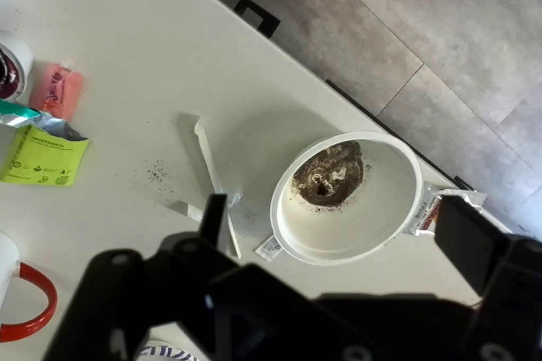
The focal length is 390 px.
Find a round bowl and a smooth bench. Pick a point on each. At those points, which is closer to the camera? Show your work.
Round bowl: pixel (381, 207), depth ≈ 41.9 cm
Smooth bench: pixel (143, 80), depth ≈ 33.3 cm
Depths: 33.3 < 41.9
Closer to the camera: smooth bench
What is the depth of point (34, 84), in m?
0.316
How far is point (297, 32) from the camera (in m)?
1.201
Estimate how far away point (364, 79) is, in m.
1.313
